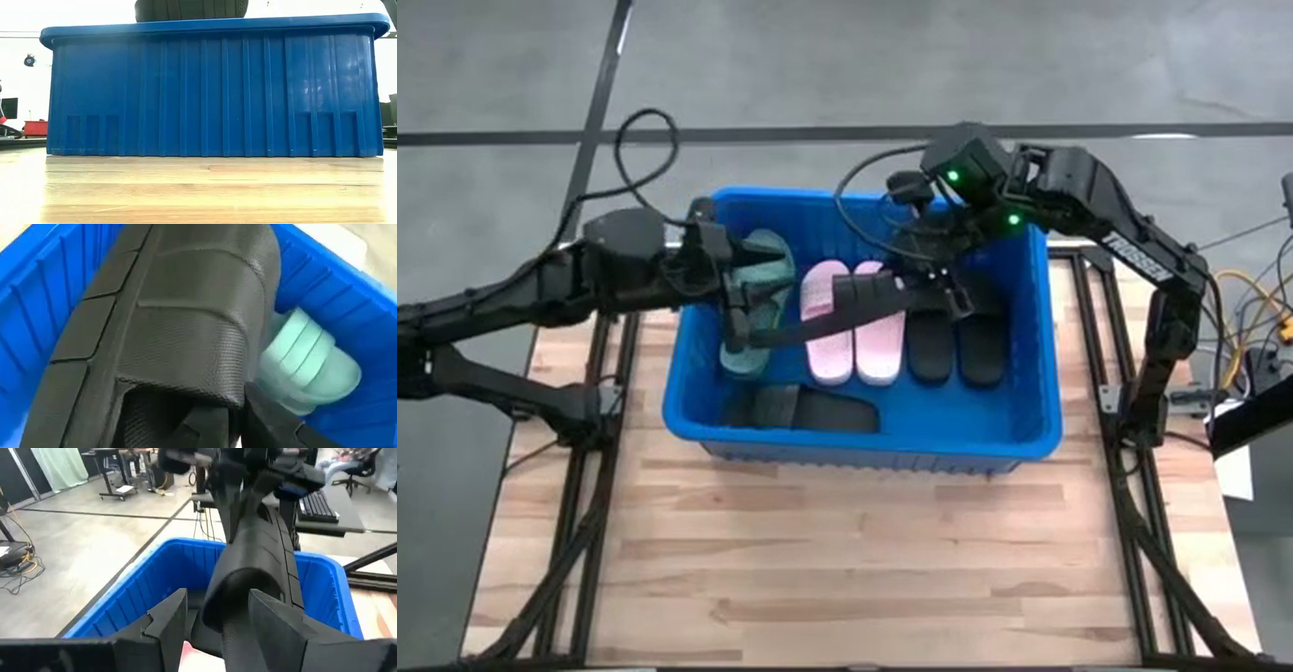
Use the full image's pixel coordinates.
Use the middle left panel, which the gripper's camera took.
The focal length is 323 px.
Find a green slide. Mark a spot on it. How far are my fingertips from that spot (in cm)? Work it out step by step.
Where the fingertips would meet: pixel (240, 394), depth ≈ 10.9 cm
Green slide: pixel (302, 362), depth ≈ 42.5 cm
Forward = object depth − fingertip depth = 42.5 − 10.9 = 31.6 cm
Right of the fingertips ≈ 11.3 cm
Down from the fingertips ≈ 1.1 cm
Total distance = √(forward² + right² + down²) = √(31.6² + 11.3² + 1.1²) = 33.6 cm
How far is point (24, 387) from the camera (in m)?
0.398
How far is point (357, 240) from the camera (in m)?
0.745
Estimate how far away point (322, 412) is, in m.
0.492
